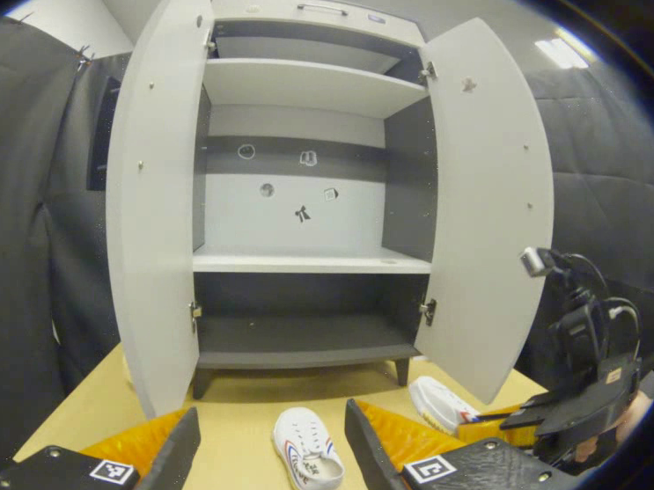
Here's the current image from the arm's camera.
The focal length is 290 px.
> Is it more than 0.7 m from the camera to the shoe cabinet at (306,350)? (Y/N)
N
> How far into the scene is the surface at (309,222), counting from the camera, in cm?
Depth: 70.9 cm.
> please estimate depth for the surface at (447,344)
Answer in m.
0.472 m, roughly.
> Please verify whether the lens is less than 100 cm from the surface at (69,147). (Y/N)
Y
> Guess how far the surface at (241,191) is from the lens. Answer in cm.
It's roughly 64.5 cm from the lens.
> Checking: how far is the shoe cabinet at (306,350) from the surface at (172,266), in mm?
Roughly 334 mm.
